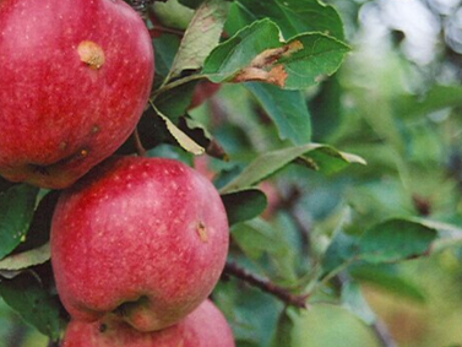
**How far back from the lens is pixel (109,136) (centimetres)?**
56.0 cm.

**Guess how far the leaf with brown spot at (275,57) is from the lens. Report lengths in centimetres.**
55.5 cm.

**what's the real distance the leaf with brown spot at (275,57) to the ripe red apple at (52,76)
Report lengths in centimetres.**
8.4 cm.

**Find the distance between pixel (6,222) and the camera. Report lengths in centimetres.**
59.5 cm.

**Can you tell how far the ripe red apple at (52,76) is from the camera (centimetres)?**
53.8 cm.

